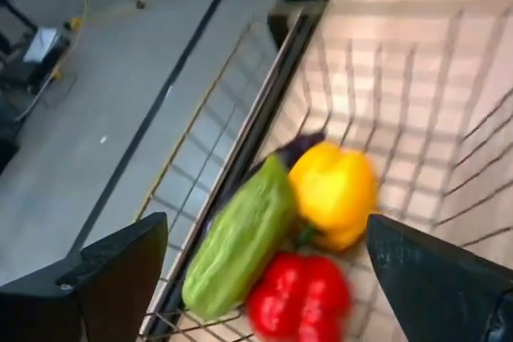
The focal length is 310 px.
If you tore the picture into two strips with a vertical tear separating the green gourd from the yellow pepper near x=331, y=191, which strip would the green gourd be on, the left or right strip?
Left
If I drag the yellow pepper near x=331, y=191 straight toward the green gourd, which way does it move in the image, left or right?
Left
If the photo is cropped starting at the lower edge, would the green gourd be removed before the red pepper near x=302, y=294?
No
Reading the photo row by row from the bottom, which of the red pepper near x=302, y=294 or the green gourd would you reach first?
The red pepper
